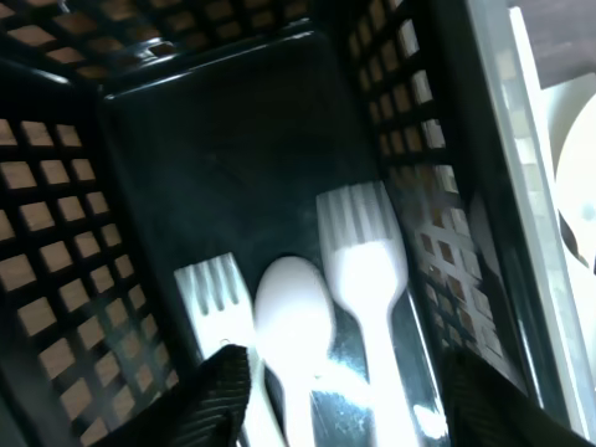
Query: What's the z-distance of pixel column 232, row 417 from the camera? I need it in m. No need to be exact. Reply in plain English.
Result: The depth of pixel column 232, row 417 is 0.09 metres.
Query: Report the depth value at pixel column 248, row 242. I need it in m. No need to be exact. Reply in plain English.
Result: In this image, the depth of pixel column 248, row 242 is roughly 0.17 metres.
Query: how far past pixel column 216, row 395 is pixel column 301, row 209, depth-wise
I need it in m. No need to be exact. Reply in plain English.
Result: From the viewpoint, pixel column 301, row 209 is farther than pixel column 216, row 395 by approximately 0.09 metres.
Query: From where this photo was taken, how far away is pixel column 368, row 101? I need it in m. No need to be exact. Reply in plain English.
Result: In this image, the depth of pixel column 368, row 101 is roughly 0.15 metres.
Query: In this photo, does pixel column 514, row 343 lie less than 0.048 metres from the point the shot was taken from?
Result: no
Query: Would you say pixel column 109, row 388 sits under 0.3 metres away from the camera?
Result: yes
